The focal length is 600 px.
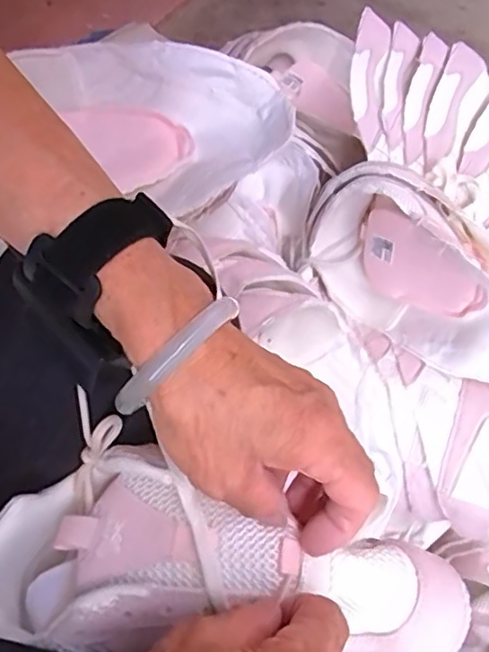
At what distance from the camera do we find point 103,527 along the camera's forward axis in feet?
1.010

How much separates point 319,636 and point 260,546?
0.230 feet

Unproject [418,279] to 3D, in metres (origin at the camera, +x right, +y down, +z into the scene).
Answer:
(0.153, -0.041, 0.517)

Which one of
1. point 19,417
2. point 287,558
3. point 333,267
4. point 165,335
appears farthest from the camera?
point 333,267

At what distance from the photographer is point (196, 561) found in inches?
11.45

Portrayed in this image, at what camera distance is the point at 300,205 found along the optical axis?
61.8 centimetres

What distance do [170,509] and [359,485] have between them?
0.100m

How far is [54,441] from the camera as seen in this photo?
0.339 metres

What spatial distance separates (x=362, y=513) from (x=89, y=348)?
0.476 ft

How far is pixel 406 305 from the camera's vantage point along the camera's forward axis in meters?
0.549

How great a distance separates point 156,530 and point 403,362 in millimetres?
296

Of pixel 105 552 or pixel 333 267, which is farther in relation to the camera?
pixel 333 267

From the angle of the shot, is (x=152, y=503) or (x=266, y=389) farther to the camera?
(x=152, y=503)

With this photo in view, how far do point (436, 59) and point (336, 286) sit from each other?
0.767 feet

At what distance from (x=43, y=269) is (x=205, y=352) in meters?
0.076

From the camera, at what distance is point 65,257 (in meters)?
0.247

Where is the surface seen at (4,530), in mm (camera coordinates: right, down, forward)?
(-120, 102, 321)

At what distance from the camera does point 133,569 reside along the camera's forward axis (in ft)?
0.969

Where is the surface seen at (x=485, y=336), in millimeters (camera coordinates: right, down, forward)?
(198, 9, 481)

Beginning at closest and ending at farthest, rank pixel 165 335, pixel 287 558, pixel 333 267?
pixel 165 335 → pixel 287 558 → pixel 333 267

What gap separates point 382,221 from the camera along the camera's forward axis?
510 mm

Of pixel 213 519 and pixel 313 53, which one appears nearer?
pixel 213 519

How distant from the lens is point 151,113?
1.438ft
